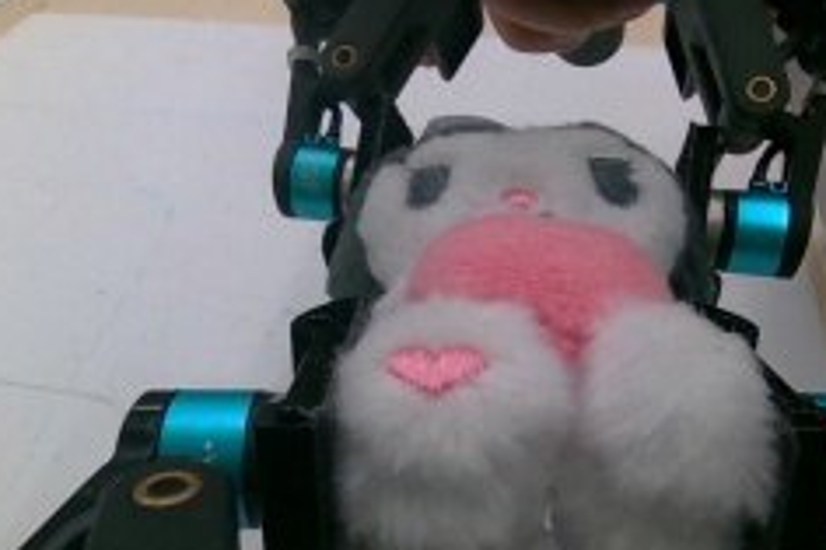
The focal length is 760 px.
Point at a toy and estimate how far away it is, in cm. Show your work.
Position in the image: (558, 418)
Edge pixels: (337, 433), (774, 423)
Span in the image = sqrt((774 - 337)^2 + (433 - 423)^2) = 437 px
Physical span ≈ 4.2 cm
Depth = focal length * physical span / span in the image = 760 * 4.2 / 437 = 7.3 cm
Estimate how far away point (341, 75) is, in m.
0.143
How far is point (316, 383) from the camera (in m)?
0.084
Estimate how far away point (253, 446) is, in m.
0.082
